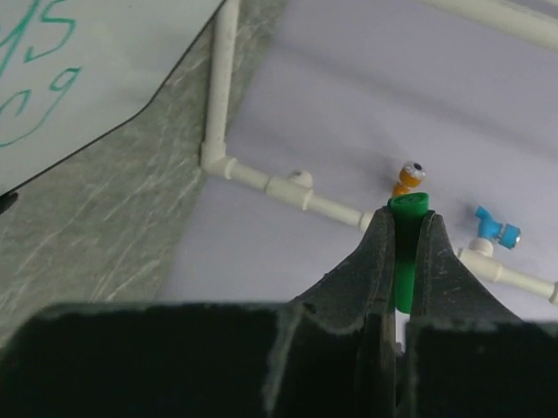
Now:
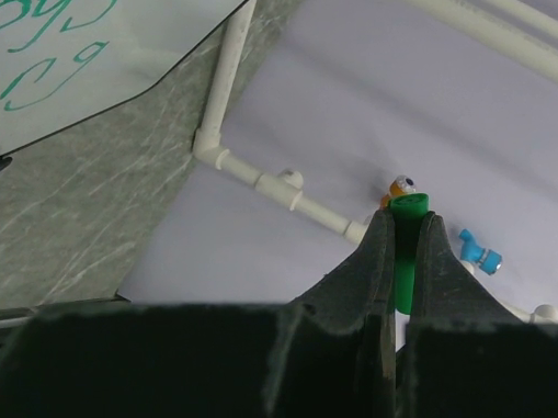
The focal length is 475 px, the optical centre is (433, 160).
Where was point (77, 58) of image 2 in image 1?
[53, 87]
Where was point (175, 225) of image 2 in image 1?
[196, 239]
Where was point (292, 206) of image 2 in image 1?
[304, 206]
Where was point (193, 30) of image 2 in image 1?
[171, 44]
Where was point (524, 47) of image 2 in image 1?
[501, 14]
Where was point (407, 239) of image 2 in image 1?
on the gripper
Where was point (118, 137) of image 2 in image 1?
[124, 160]
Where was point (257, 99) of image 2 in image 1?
[257, 105]
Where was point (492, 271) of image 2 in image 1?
[512, 245]
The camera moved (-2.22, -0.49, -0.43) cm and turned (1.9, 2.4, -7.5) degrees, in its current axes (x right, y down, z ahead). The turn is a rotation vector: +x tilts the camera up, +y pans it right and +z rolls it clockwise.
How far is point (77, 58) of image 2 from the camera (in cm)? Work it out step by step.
Match in image 1: (53, 87)
Lens distortion: too large to triangulate
Depth ≈ 28.3 cm
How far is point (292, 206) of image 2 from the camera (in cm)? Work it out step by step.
Match in image 1: (304, 206)
Lens distortion: small
With the camera's turn undone = (304, 206) rotated by (-1.9, -2.4, 7.5) degrees = (276, 204)
Shift in x = 276 - 292 = -16 px
Pixels from centre = 276 - 433 = -157 px
Depth = (focal length · move right - pixels from centre · move ahead) / shift = (475 · (-2.22) - (-157) · (-0.43)) / (-16) = (-1054.5 - 67.51) / (-16) = -1122.01 / (-16) = 70.1 cm
